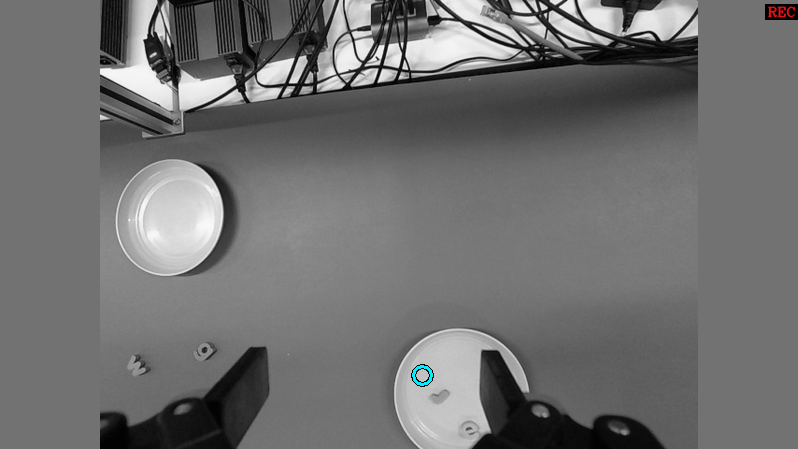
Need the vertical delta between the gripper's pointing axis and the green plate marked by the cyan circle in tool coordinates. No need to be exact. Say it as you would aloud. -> twenty-one centimetres down
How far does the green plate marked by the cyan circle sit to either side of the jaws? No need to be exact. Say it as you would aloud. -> five centimetres to the right
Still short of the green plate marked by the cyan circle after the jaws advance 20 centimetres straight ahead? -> yes
